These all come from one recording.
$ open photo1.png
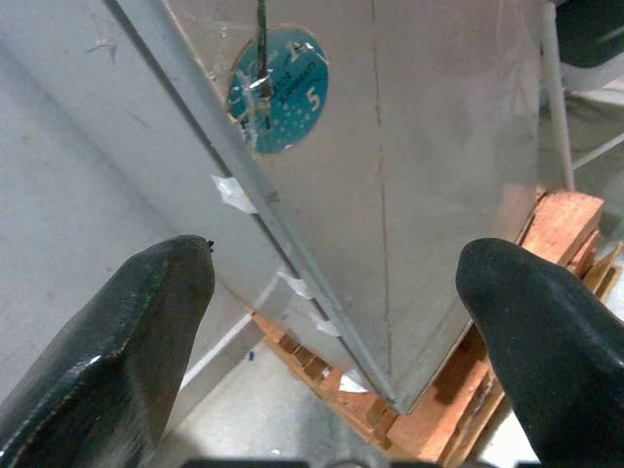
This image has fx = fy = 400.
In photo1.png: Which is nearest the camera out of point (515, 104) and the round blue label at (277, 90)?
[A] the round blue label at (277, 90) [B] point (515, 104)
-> [A] the round blue label at (277, 90)
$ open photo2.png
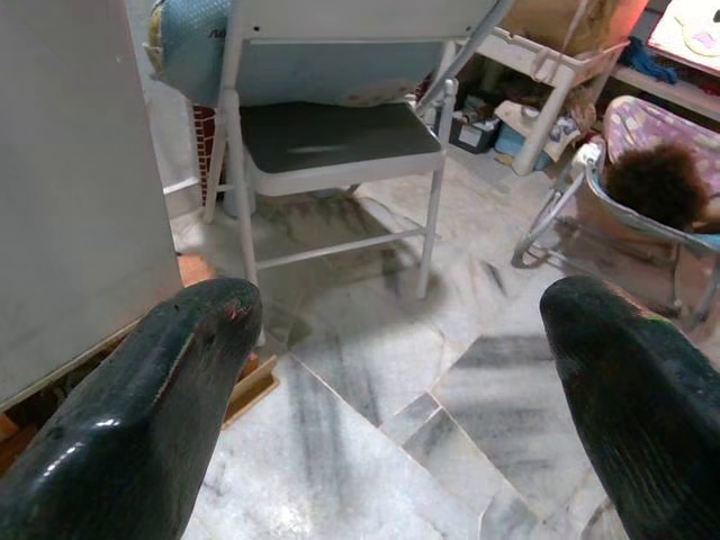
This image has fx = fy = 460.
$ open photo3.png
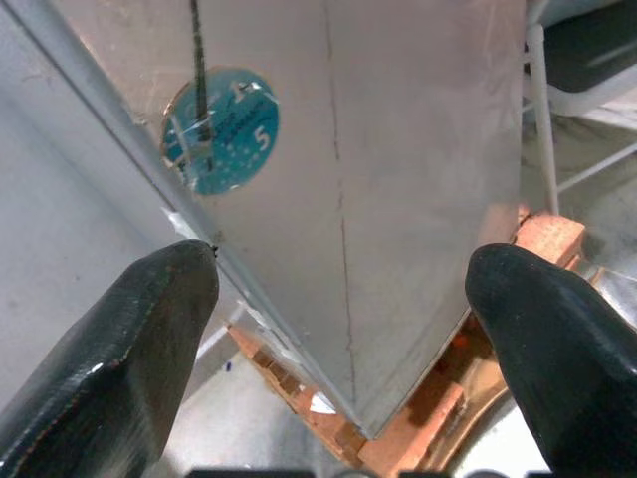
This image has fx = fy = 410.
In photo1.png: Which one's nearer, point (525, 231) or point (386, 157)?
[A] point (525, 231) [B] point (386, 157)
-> [B] point (386, 157)
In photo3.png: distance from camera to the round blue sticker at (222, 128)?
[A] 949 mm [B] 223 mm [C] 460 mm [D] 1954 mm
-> [B] 223 mm
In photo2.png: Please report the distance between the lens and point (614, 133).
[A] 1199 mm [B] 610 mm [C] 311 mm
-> [A] 1199 mm
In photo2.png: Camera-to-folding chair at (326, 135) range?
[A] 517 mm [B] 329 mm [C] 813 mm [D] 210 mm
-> [C] 813 mm
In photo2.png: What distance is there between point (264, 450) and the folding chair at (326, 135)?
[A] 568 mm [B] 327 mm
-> [A] 568 mm
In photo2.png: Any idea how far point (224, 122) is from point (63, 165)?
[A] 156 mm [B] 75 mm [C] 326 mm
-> [C] 326 mm
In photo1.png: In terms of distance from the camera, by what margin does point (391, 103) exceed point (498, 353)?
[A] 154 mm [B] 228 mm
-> [B] 228 mm
